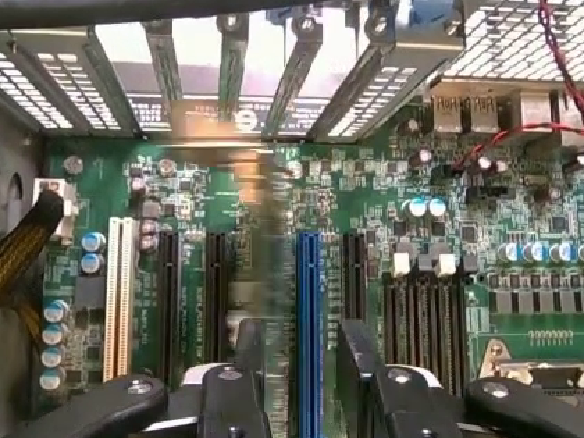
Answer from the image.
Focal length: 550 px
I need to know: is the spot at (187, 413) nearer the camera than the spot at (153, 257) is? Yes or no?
yes

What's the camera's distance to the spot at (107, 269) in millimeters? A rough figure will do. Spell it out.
two hundred thirty-four millimetres

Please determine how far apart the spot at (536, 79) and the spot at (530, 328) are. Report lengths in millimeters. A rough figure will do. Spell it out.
one hundred thirteen millimetres

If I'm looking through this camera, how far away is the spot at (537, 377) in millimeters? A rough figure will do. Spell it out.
two hundred fifty-eight millimetres

